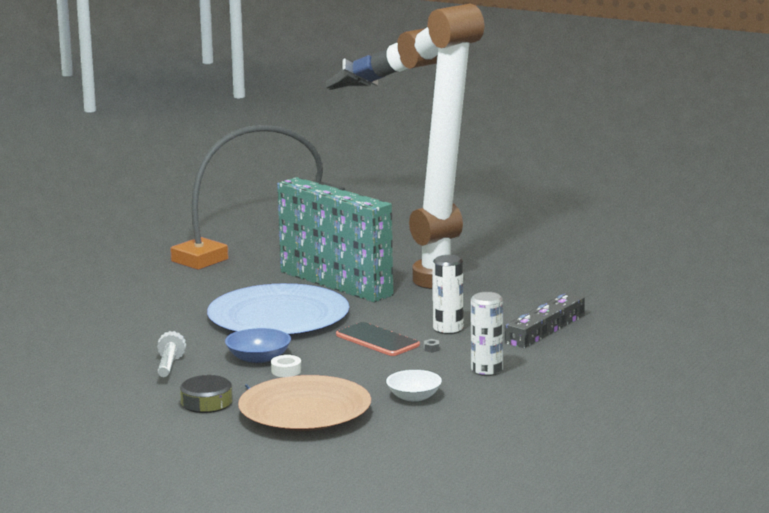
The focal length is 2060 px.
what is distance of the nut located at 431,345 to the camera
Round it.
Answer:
3.6m
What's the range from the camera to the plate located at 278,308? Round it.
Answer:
3.8m
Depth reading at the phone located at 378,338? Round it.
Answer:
3.6m
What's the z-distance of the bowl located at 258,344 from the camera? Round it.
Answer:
3.6m
